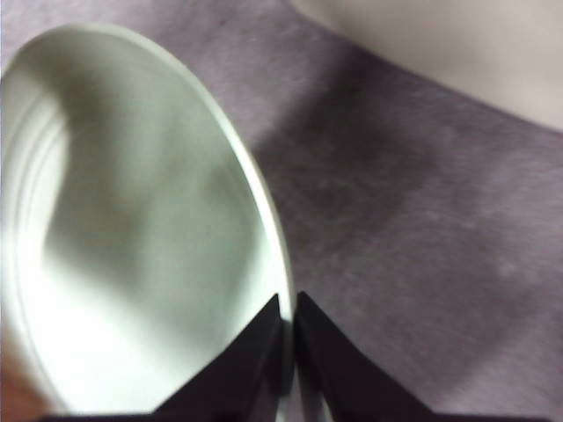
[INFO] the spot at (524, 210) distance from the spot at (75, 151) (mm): 218
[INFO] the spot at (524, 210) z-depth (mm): 208
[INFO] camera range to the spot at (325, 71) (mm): 281
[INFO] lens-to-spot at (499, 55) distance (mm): 171
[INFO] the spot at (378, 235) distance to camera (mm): 233
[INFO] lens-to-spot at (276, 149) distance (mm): 279
